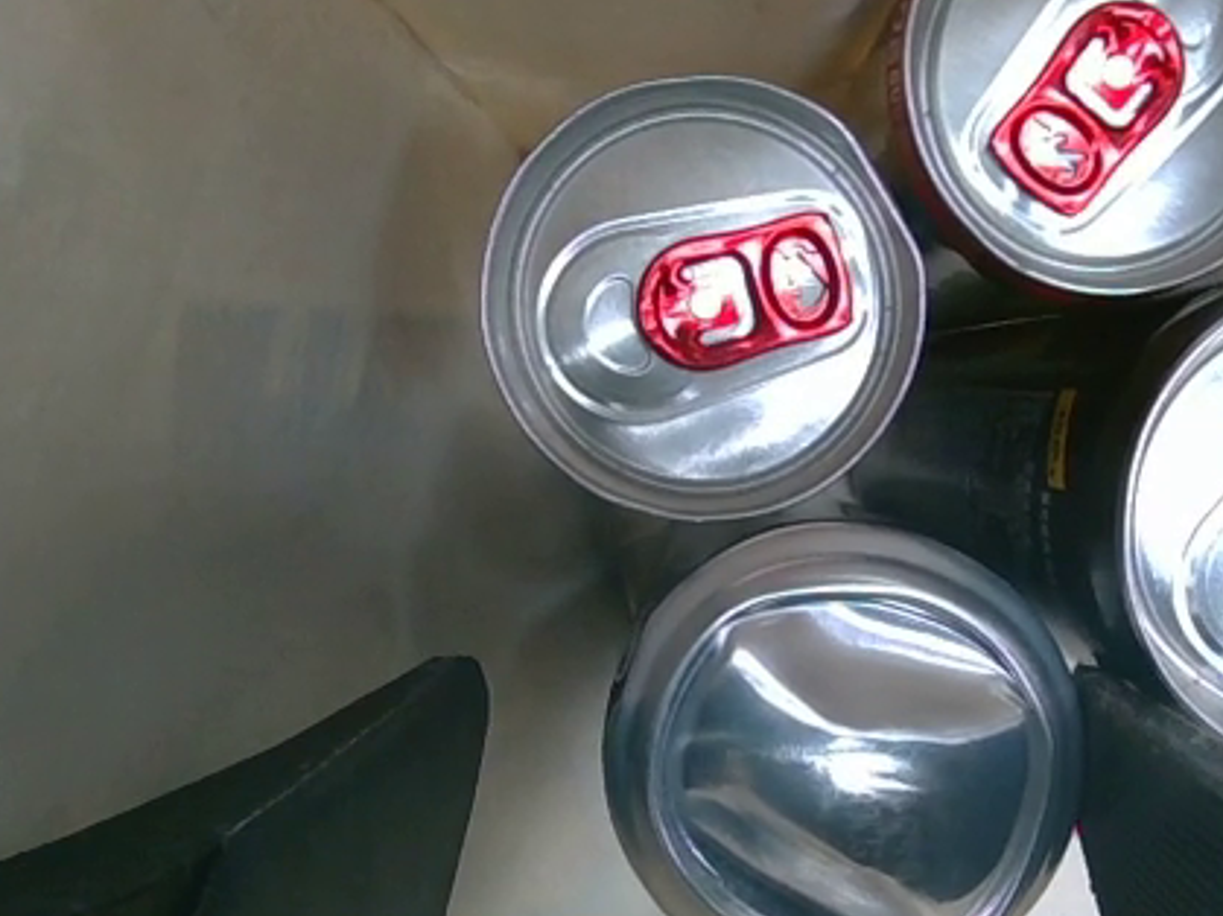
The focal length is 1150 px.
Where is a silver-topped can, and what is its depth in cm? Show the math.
Pixel: (701, 307)
Edges: (599, 100), (798, 500)
Apparent size = √((798 - 599)² + (500 - 100)²) = 447 px
Actual size ≈ 5.1 cm
Depth = focal length · actual size / apparent size = 1150 · 5.1 / 447 = 13.1 cm
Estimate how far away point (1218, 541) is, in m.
0.127
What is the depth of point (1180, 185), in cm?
13.5
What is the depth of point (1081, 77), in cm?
13.1
